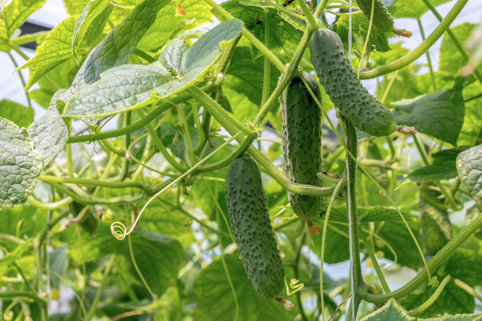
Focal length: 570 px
How far away does the dark green cucumber located at (302, 142) sit from the point where this was shot, in inches? 17.3in
Depth to the green stem located at (93, 182), please. Report lengths in inches. 22.0in
Where along the depth axis is the green leaf located at (151, 78), counting from the camera, in inches? 15.7in
how far is it the green leaf located at (151, 78) to the hanging cucumber located at (254, 227)
Report lengths in inches. 5.1in
I'd like to know the distance between pixel (302, 135) and the green stem located at (93, 182). Report lengths in inches. 9.0in
the camera and the hanging cucumber located at (254, 227) less than 29in apart? Yes
